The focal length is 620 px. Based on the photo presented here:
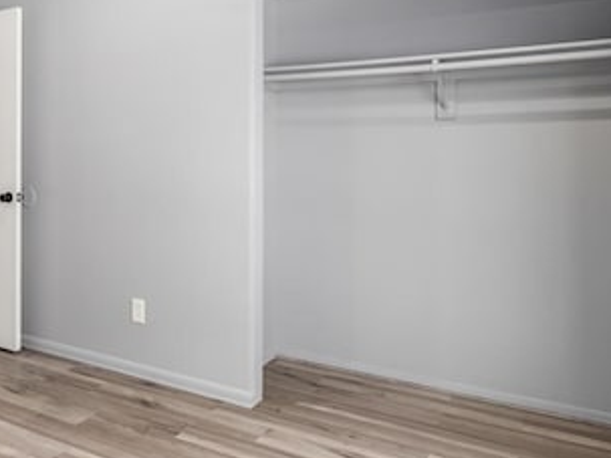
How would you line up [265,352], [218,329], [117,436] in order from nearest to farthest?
[117,436] < [218,329] < [265,352]

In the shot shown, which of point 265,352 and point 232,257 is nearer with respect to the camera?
point 232,257

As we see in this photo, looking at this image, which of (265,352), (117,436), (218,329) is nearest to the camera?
(117,436)

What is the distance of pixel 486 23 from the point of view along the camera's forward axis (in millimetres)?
3175

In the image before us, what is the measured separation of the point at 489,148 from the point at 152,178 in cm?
165

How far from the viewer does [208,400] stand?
307cm

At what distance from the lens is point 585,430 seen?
3056mm

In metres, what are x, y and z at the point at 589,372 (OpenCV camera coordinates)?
(1.20, 0.61, 3.15)

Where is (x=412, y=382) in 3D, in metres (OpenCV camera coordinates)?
(0.51, 0.77, 3.46)

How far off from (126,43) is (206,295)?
4.54 ft

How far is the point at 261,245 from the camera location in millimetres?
3026

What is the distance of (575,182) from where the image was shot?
3064mm

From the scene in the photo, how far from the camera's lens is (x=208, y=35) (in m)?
2.89

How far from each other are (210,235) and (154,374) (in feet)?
2.69

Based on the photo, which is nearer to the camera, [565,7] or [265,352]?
[565,7]

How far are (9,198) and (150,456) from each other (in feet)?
5.62

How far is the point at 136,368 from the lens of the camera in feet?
10.7

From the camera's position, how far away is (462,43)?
10.6ft

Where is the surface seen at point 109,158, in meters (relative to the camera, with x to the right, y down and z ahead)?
(-1.06, -0.38, 3.22)

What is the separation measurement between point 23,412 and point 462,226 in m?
2.27

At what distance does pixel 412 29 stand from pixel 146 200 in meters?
1.64

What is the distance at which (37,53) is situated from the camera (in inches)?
132

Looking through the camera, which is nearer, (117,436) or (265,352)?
(117,436)
